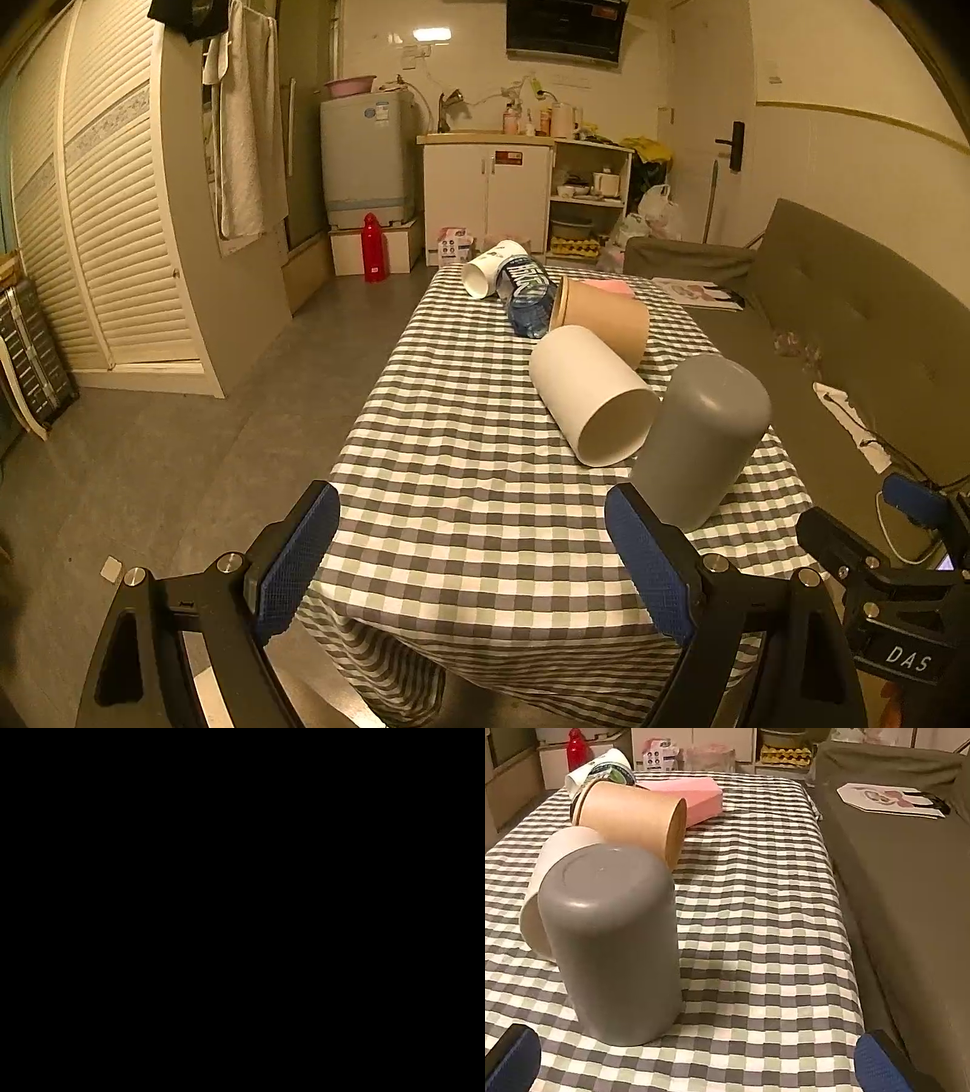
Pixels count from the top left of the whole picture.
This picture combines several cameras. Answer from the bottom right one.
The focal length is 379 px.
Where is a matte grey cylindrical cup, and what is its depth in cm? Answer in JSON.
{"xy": [614, 950], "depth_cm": 16.7}
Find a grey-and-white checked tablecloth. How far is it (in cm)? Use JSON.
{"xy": [761, 901], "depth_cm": 32.2}
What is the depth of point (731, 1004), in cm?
23.8
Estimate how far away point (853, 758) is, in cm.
112.7
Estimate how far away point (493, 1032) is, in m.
0.213
